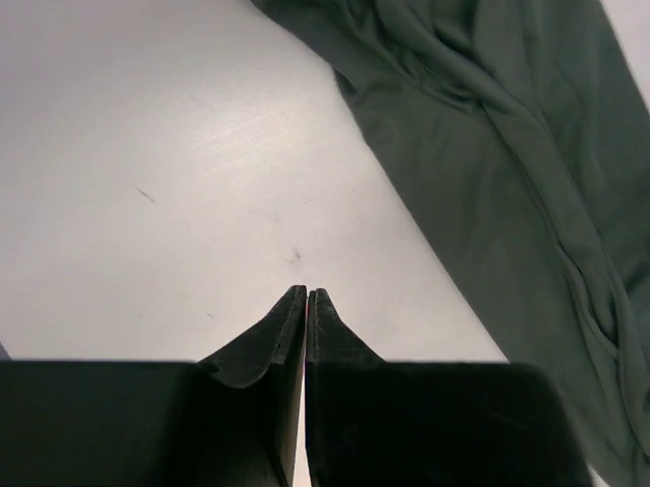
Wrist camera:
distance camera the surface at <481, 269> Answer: Approx. 32.8 centimeters
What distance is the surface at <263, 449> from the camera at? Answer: Approx. 6.1 centimeters
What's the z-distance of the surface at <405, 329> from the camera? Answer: Approx. 34.8 centimeters
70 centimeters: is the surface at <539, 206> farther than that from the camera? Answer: No
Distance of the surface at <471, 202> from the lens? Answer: Approx. 31.4 centimeters
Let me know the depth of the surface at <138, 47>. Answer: Approx. 29.3 centimeters
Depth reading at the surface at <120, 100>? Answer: Approx. 30.3 centimeters
